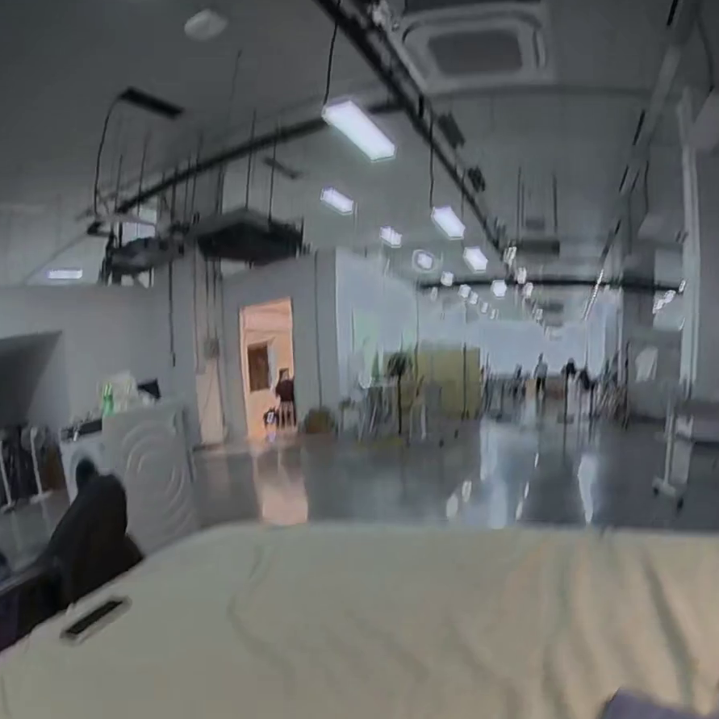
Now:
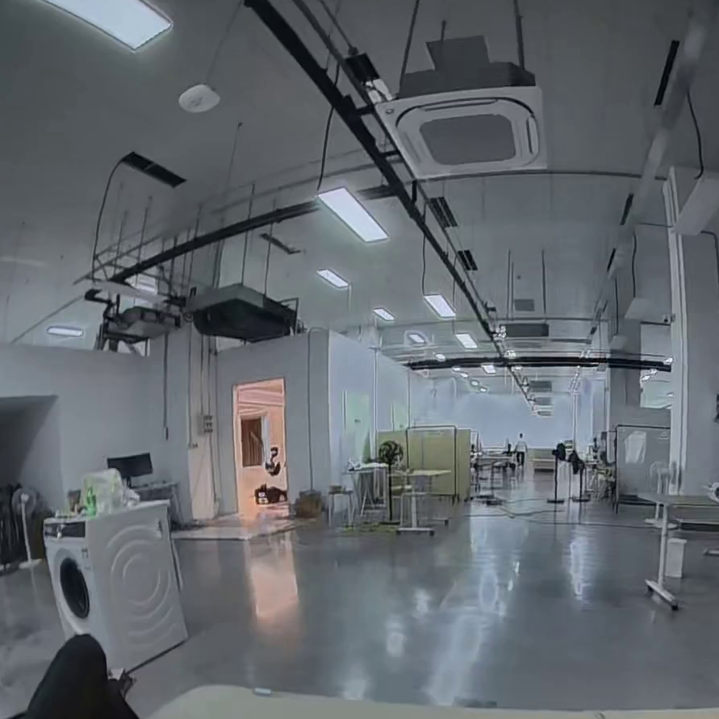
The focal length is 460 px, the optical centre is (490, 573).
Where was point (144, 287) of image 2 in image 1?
[146, 217]
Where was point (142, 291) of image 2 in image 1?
[144, 221]
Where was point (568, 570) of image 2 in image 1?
[577, 477]
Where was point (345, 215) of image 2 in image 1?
[351, 132]
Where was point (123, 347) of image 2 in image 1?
[126, 280]
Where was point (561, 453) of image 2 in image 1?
[571, 370]
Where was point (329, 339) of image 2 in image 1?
[336, 258]
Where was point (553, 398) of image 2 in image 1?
[566, 322]
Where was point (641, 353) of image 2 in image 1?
[655, 276]
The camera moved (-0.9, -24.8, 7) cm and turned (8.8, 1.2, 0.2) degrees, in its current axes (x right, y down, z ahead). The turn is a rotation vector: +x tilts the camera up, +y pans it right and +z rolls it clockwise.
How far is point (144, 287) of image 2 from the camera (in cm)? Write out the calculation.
In image 1: (146, 217)
Lens distortion: too large to triangulate
Estimated depth: about 454.8 cm
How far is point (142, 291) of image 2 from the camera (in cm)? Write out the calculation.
In image 1: (144, 221)
Lens distortion: too large to triangulate
Estimated depth: about 433.2 cm
